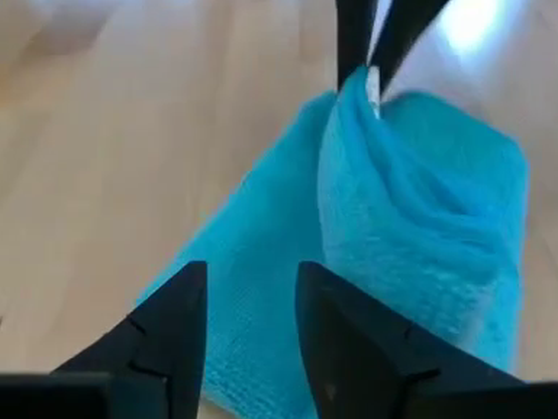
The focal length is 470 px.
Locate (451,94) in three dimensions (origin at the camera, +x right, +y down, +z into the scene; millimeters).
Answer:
(96, -65, 282)

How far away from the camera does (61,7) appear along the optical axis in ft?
1.158

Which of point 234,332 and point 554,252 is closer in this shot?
point 234,332

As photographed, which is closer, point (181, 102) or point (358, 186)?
point (358, 186)

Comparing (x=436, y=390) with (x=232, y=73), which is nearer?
(x=436, y=390)

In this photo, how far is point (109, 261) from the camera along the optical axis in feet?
0.607

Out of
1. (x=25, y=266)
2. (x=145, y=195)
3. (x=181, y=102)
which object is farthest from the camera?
(x=181, y=102)

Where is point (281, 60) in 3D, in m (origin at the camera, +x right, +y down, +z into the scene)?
(0.001, -0.096, 0.304)

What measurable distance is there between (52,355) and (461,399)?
14.7cm

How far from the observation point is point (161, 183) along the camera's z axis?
0.218m

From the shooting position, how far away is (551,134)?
259mm

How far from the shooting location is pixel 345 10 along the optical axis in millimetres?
189

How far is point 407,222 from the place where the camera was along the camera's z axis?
0.138m

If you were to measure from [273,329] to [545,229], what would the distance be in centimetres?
13.0

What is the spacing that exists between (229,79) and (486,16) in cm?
19.9

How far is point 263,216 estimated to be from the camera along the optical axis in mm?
182

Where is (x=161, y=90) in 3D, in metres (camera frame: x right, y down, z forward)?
(-0.071, -0.071, 0.274)

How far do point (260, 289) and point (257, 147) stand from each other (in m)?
0.098

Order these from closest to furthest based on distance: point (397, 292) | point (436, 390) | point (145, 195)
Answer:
point (436, 390) < point (397, 292) < point (145, 195)

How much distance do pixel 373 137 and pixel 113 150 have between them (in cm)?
13.8

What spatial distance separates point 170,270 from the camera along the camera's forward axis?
17.3cm

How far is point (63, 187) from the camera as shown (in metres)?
0.213

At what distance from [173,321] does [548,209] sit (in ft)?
0.652
